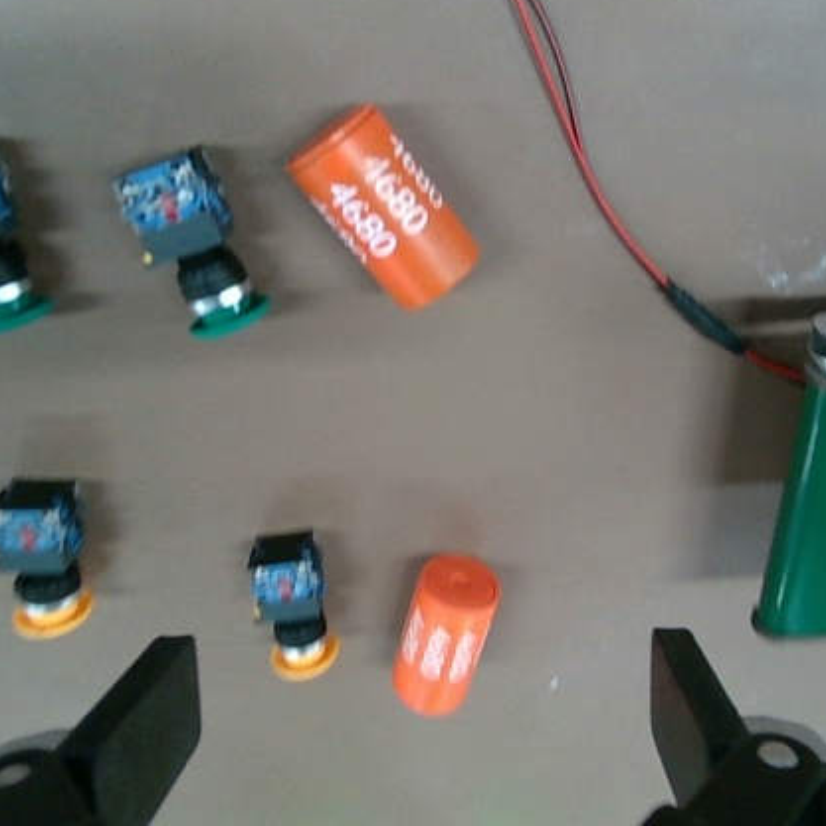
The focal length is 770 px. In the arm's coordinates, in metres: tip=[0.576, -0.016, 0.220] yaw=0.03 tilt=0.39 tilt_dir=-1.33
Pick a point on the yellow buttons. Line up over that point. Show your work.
Yellow buttons: pixel (38, 559)
Where the gripper would land: (413, 305)
Error right in the picture ≈ -0.196 m
Error up in the picture ≈ -0.131 m
Picture right, in the arm's axes = (cos(yaw), sin(yaw)) = (cos(0.03), sin(0.03)) = (1.000, 0.030)
Picture up, in the arm's axes = (-sin(yaw), cos(yaw)) = (-0.030, 1.000)
Move = error right × picture right + error up × picture up = -0.196 × (1.000, 0.030) + (-0.131) × (-0.030, 1.000) = (-0.192, -0.137) m
Target = tip + move = (0.576, -0.016) + (-0.192, -0.137) = (0.384, -0.153) m
Length of the move = √((-0.192)² + (-0.137)²) = 0.236 m
Lined up before the move (within 0.02 m)? 0.236 ≥ 0.02, so no
